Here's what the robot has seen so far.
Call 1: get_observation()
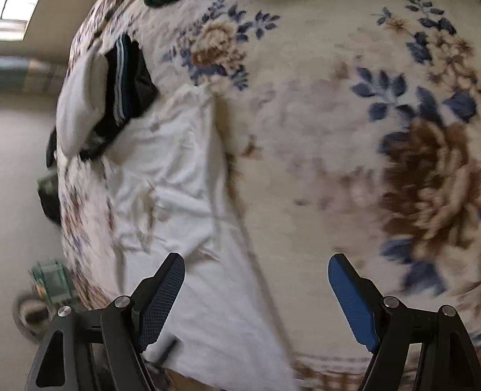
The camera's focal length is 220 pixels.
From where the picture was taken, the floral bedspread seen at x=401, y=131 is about twenty centimetres away.
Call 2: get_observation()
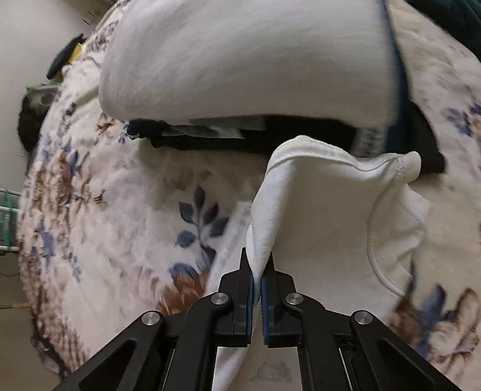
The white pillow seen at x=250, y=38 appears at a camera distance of eleven centimetres.
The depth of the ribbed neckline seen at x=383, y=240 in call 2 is seventeen centimetres.
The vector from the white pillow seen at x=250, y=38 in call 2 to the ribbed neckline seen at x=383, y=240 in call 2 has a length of twenty centimetres.
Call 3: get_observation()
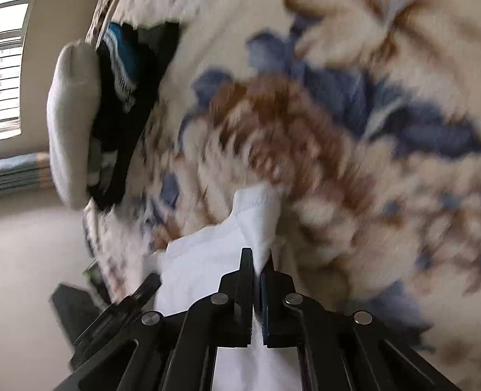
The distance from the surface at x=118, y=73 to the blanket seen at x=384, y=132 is thirty-two centimetres.
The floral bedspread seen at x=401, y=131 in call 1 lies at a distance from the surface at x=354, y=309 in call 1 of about twenty-two centimetres.
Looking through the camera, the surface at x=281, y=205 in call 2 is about eleven centimetres away.
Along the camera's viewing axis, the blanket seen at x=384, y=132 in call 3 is ten centimetres out.
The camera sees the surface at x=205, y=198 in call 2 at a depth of twenty-five centimetres.
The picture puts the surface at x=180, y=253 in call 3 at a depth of twenty-three centimetres.
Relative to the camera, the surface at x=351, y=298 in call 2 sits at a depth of eighteen centimetres.
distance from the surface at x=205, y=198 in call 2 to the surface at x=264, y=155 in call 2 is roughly eight centimetres
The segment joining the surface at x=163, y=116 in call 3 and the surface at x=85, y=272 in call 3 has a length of one hundred seventy-one centimetres.
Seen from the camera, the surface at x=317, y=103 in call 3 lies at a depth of thirteen centimetres.
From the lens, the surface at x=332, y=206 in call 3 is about thirteen centimetres away.
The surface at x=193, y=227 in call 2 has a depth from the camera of twenty-five centimetres.
